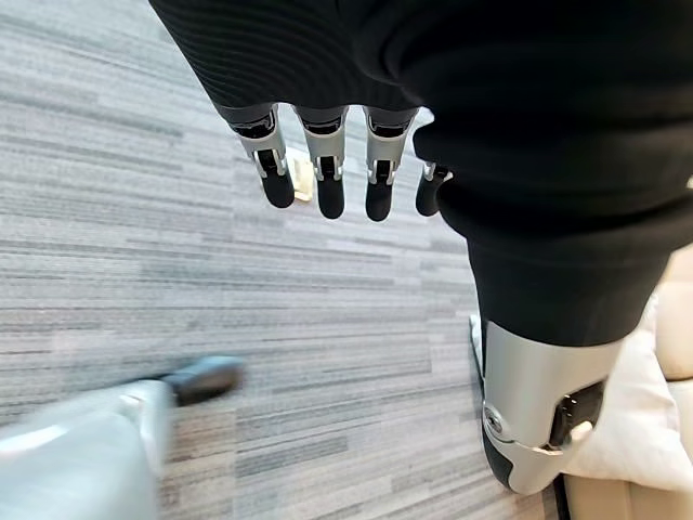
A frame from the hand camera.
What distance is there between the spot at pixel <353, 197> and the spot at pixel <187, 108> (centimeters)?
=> 37.1 cm.
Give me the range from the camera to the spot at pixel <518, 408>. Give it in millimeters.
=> 69 mm.
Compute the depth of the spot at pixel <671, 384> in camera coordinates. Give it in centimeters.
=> 70.8 cm.
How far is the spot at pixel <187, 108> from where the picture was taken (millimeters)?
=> 635 mm.
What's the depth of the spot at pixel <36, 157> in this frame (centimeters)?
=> 50.1 cm.
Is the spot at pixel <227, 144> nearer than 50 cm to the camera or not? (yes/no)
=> No.
